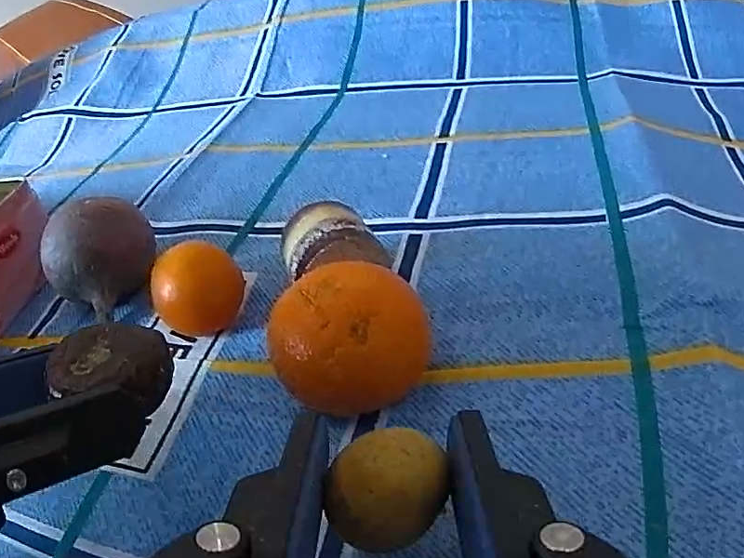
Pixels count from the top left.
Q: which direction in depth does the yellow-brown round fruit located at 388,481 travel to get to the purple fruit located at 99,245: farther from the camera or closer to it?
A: farther
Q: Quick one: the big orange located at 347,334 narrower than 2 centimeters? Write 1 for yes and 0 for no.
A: 0
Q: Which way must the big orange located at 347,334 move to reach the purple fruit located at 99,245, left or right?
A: left
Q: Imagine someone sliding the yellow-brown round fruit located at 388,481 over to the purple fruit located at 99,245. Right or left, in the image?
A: left
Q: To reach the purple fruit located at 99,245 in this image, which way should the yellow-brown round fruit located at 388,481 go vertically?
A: up
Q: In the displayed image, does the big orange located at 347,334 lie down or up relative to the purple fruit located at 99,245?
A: down
